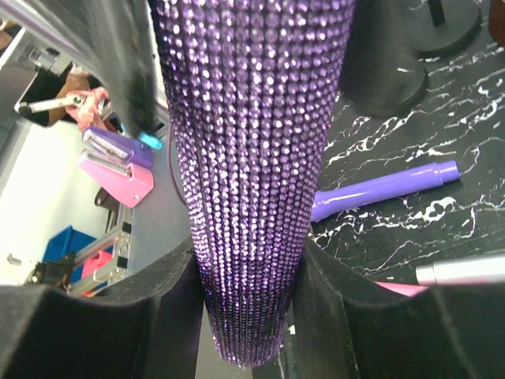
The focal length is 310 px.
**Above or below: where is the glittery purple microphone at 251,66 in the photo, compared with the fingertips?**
above

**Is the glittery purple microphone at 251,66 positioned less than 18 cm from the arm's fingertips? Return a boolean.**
true

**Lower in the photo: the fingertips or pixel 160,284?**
pixel 160,284

